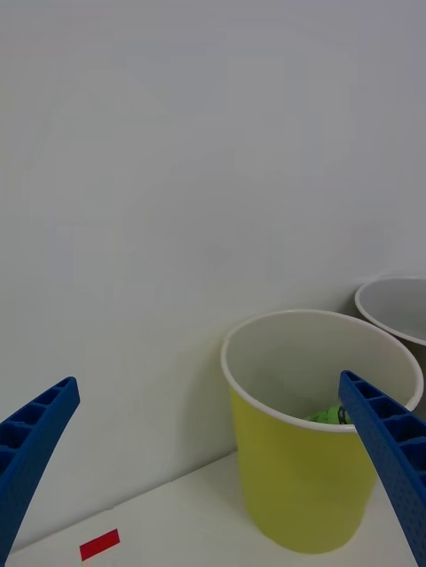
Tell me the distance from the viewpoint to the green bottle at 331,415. About 46.9 cm from the camera.
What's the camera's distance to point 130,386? The depth is 41.1 cm.
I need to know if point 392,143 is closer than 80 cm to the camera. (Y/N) Y.
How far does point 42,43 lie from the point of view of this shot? Close to 26.9 cm.
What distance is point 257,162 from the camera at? Approximately 39.0 cm.
